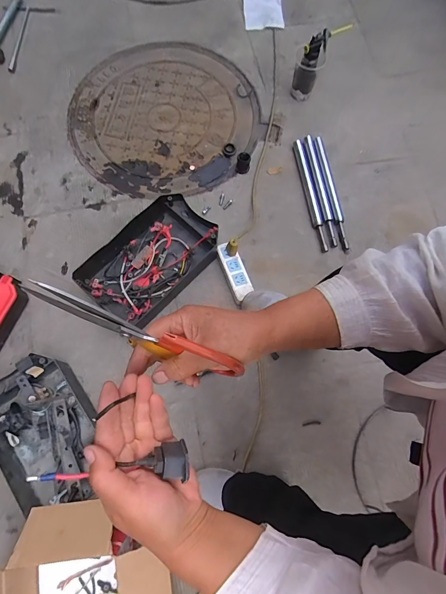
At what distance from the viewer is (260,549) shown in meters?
0.27

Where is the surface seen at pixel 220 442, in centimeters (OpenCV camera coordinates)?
(-0.6, 36.1, 78.5)

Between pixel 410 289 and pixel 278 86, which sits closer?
pixel 410 289

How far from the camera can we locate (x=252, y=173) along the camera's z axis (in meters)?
1.02

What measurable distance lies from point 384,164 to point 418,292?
942mm

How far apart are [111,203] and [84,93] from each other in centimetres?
43.8

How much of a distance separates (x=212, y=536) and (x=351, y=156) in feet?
3.66

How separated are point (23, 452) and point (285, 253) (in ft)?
2.79

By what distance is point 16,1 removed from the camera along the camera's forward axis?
1.24m

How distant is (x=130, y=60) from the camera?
3.813ft

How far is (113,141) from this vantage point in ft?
3.51

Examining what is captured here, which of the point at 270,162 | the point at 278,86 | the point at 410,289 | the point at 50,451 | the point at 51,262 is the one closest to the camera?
the point at 410,289

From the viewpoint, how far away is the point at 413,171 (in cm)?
110.5

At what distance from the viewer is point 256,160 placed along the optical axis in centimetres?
103.1

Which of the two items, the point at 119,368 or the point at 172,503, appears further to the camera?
the point at 119,368

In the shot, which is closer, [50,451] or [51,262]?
[50,451]

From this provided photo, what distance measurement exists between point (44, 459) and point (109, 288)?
0.45m

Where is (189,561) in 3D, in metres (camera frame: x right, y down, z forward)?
(-0.027, 0.218, 0.255)

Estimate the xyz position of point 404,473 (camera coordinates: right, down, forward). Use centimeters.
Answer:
(44.8, 43.6, 78.1)

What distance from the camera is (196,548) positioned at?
261 mm

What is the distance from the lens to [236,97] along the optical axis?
113.1 centimetres

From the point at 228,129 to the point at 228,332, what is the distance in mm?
957

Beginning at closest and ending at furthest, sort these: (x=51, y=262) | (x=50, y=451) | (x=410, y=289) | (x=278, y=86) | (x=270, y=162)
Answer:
(x=410, y=289), (x=50, y=451), (x=51, y=262), (x=270, y=162), (x=278, y=86)
